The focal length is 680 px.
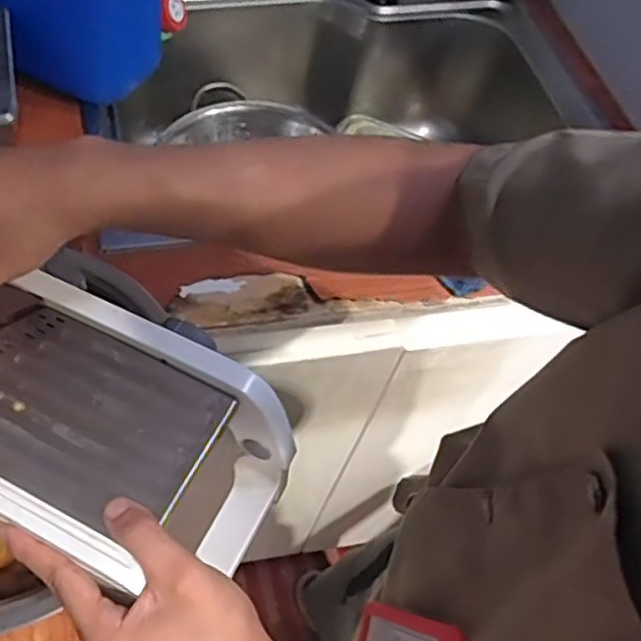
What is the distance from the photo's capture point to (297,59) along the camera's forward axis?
97.3cm

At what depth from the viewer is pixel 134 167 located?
35.2 cm

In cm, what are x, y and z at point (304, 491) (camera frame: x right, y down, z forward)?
(-2.7, 26.3, 103.4)

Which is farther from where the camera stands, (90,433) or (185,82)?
(185,82)

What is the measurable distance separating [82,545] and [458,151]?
28.6 cm

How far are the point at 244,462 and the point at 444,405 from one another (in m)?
0.446

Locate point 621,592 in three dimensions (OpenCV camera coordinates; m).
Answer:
(0.112, 0.104, 0.272)

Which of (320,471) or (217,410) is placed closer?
(217,410)

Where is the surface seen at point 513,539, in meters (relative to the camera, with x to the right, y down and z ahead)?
(0.098, 0.115, 0.366)

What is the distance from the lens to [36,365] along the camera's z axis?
0.388m

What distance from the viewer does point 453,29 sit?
0.947m

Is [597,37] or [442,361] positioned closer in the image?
[442,361]

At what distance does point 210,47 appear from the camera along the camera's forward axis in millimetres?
937

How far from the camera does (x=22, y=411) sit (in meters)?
0.368

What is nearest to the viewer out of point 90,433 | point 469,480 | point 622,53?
point 90,433

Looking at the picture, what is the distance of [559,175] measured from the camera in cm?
35.1

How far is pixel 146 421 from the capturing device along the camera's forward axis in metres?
0.374

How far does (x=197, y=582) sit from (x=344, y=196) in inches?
8.51

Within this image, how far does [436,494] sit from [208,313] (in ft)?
0.835

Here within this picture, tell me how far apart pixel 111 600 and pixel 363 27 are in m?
0.817

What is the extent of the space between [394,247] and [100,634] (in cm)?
26.1

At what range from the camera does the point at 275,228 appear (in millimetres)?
387

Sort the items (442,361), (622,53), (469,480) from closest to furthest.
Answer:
1. (469,480)
2. (442,361)
3. (622,53)
